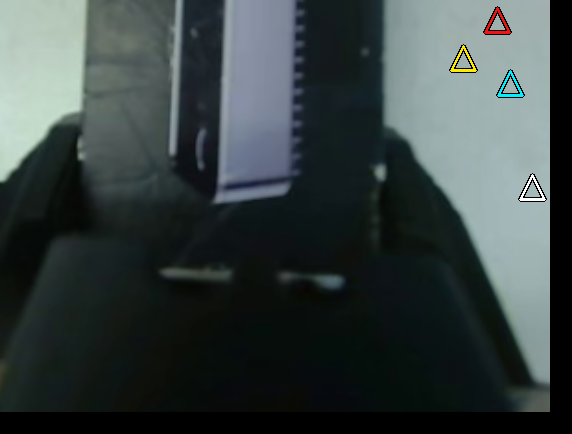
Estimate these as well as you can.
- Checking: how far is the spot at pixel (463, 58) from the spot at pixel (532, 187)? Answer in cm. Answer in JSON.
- {"result_cm": 3.5}
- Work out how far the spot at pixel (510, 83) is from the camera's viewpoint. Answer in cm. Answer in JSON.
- {"result_cm": 11.5}
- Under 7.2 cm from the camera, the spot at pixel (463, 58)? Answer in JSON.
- {"result": false}
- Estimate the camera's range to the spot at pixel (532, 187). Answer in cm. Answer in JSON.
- {"result_cm": 11.5}
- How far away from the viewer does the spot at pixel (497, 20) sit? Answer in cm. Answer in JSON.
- {"result_cm": 11.5}
